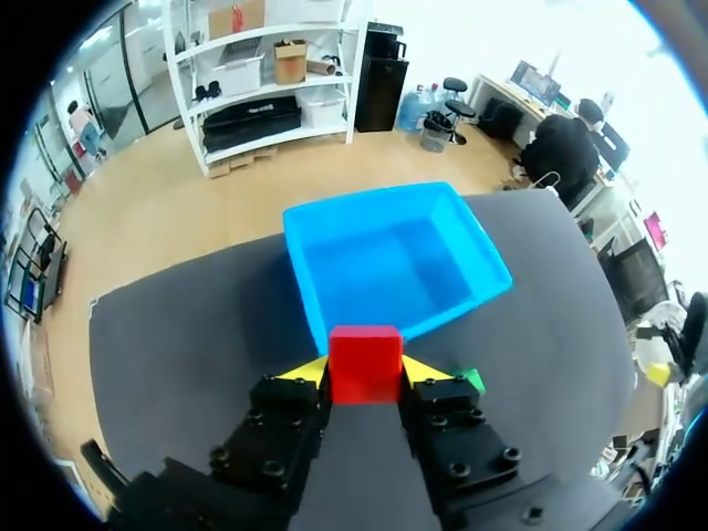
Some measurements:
**Question:** Which is the more distant of point (483, 294) and point (561, 308)?
**Answer:** point (561, 308)

**Question:** Is distance camera to point (269, 459) smaller than 32 millimeters?
**Answer:** no

**Question:** From the viewpoint of this shot, is the red cube at pixel (364, 363) under 50 millimeters away?
**Answer:** no

**Question:** Give me the depth of point (253, 376).
**Answer:** 221 millimeters

**Question:** For this image, determine the depth of point (528, 271).
**Answer:** 337 millimeters

